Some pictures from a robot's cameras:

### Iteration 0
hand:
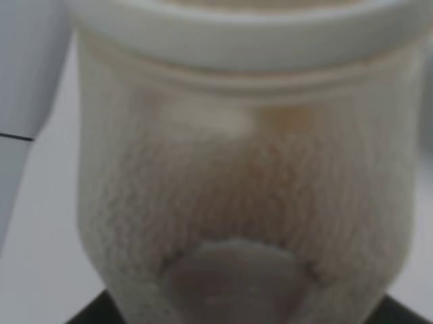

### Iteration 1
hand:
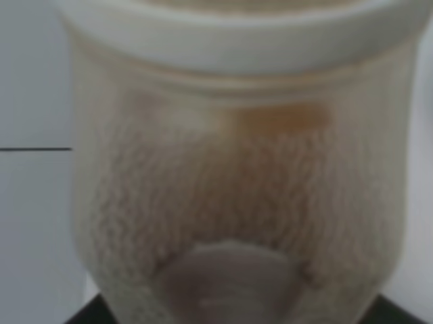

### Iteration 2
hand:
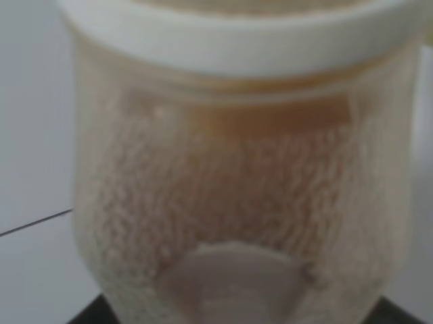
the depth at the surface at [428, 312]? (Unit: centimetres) Approx. 15.7 centimeters.
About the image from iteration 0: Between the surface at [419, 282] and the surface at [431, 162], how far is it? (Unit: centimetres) Approx. 4.5 centimeters.
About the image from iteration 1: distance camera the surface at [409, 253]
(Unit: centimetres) Approx. 16.8 centimeters.
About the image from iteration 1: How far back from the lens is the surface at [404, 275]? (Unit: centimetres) Approx. 17.0 centimeters.
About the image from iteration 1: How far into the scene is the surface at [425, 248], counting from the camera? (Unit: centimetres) Approx. 16.3 centimeters.
